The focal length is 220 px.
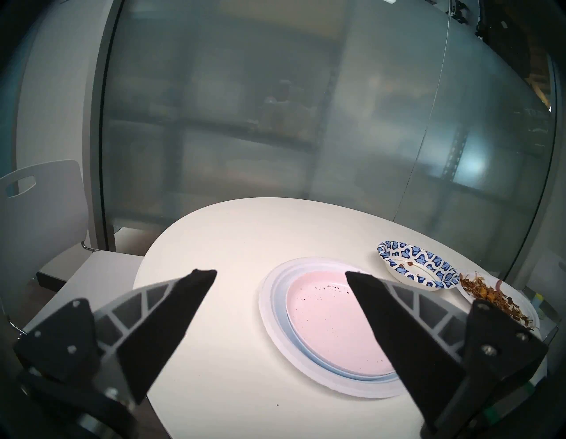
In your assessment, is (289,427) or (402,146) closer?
(289,427)

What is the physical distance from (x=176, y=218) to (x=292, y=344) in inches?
34.14

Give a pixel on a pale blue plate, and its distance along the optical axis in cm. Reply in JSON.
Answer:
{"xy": [292, 337], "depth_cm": 24.1}

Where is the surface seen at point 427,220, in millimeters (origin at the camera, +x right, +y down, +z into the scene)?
(761, 10, 1068)

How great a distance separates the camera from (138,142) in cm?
79.2

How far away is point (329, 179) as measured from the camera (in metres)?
0.933

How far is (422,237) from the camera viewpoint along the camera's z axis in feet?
2.406

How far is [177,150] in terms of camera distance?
823mm

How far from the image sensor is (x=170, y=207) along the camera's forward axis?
912 mm

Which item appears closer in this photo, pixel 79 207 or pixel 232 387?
pixel 232 387

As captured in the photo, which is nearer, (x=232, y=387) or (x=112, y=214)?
(x=232, y=387)

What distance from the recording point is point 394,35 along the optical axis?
71.8 cm

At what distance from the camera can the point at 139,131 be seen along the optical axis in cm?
77.6

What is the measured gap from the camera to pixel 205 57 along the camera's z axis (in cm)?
70.5

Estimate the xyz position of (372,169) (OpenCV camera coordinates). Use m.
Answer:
(0.403, -0.218, 0.932)

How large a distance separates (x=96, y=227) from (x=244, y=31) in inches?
39.18

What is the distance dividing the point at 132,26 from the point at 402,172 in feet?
4.198

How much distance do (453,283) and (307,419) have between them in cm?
37.0
